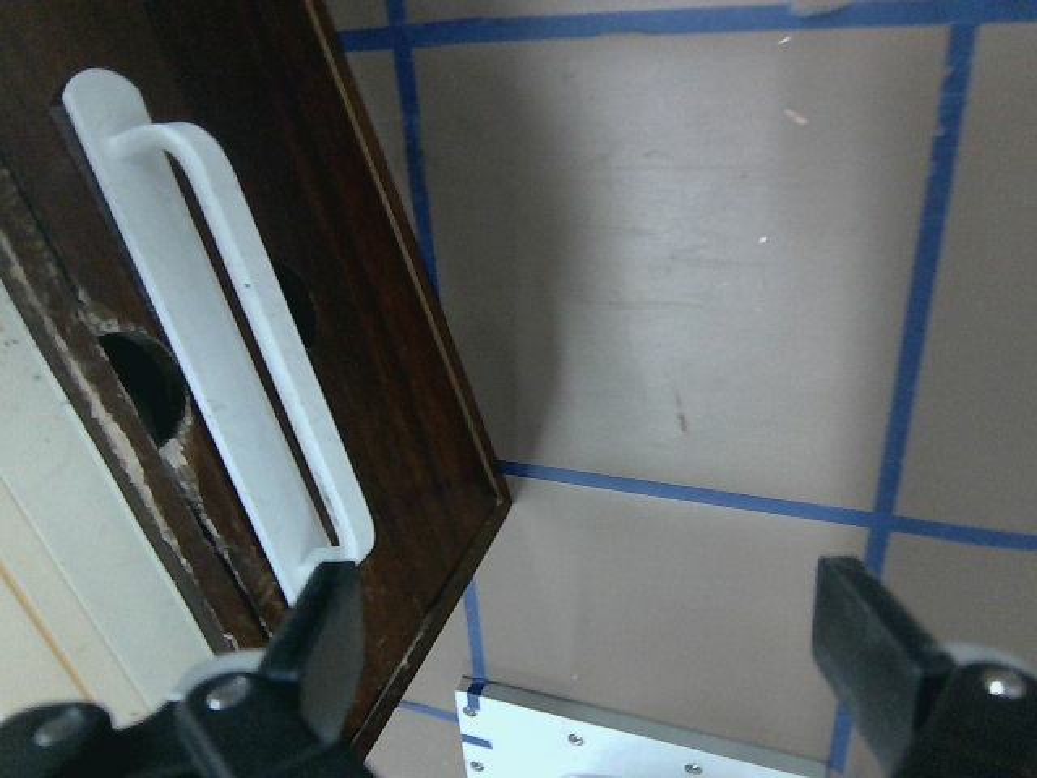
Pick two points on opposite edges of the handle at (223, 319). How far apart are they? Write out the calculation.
Actual size ≈ 3.9 cm
Opposite edges: (170, 344), (281, 294)
Size in pixels = √((281 - 170)² + (344 - 294)²) = 122 px
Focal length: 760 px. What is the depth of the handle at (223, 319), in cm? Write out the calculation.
Distance = focal length × actual size / size in pixels = 760 × 3.9 / 122 = 24.3 cm
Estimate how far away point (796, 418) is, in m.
0.377
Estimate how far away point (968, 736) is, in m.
0.084
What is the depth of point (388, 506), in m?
0.342
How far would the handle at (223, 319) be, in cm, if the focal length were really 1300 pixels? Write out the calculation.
Distance = focal length × actual size / size in pixels = 1300 × 3.9 / 122 = 41.6 cm
